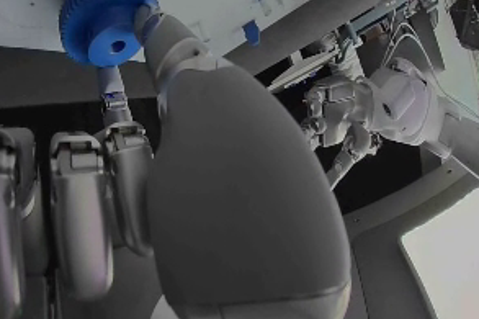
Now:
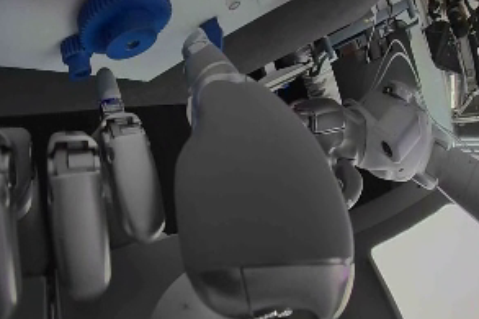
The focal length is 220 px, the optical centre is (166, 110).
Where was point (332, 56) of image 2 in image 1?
[356, 41]
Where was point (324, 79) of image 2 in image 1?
[350, 66]
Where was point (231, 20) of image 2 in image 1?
[265, 21]
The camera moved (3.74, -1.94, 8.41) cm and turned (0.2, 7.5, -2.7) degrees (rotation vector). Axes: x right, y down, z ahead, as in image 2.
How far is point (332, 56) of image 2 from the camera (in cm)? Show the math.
In image 1: (356, 41)
Lens distortion: too large to triangulate
Depth ≈ 101.5 cm
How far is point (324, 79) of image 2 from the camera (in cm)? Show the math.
In image 1: (350, 66)
Lens distortion: too large to triangulate
Depth ≈ 128.5 cm
